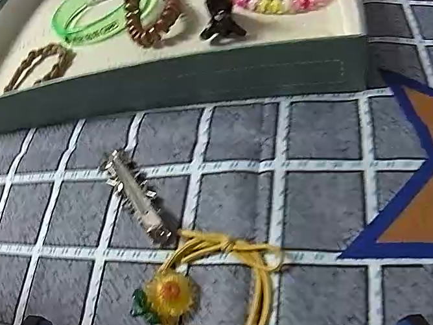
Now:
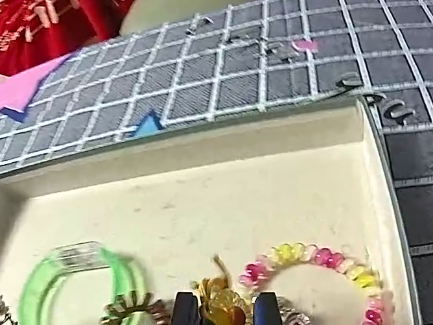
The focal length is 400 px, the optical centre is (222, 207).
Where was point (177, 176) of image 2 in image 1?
out of view
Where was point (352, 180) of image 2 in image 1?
out of view
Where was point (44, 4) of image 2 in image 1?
out of view
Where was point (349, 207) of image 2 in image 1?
out of view
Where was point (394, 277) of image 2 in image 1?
out of view
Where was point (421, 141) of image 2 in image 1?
out of view
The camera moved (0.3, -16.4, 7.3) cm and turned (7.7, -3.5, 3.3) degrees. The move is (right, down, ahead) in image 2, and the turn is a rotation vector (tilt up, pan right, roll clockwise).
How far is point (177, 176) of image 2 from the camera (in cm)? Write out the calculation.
In image 1: out of view, so can't triangulate
Depth ≈ 26.3 cm
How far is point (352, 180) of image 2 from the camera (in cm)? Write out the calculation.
In image 1: out of view, so can't triangulate
Depth ≈ 22.0 cm
